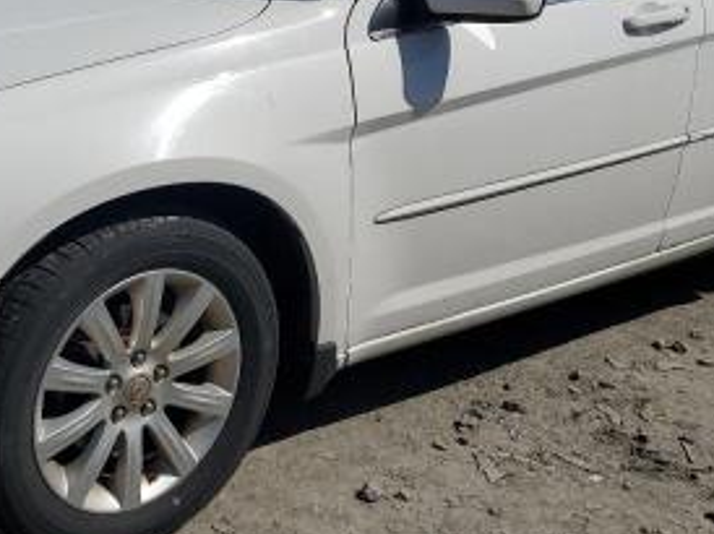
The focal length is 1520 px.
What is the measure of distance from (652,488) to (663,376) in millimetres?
744

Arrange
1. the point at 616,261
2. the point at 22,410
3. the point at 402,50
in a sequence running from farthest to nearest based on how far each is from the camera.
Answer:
the point at 616,261
the point at 402,50
the point at 22,410

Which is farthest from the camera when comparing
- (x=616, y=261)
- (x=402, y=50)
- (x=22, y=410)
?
(x=616, y=261)

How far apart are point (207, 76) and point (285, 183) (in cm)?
30

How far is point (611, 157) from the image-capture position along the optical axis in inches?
164

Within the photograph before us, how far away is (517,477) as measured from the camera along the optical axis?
393cm

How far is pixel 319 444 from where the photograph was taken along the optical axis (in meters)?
4.00

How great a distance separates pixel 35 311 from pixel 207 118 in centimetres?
56

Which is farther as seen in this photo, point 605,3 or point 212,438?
point 605,3

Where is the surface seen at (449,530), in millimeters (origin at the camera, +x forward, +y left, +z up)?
(3640, -213, -616)

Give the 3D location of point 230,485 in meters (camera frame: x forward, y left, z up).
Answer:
(3.74, 0.31, -0.54)

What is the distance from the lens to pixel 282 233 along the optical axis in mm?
3439

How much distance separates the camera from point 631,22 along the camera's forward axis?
162 inches

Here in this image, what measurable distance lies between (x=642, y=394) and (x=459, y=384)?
526 millimetres

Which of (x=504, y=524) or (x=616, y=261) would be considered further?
(x=616, y=261)

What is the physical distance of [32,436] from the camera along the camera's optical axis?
10.00 feet

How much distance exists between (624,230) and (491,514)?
1019 millimetres

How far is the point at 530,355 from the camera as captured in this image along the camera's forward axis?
4.70 meters

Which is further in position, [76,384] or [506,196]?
[506,196]

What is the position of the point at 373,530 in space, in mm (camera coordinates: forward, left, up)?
(3607, -37, -614)

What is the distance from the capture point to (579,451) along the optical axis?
162 inches

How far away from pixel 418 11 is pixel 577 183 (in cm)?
77

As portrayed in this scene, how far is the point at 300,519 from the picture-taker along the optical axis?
3.62 metres
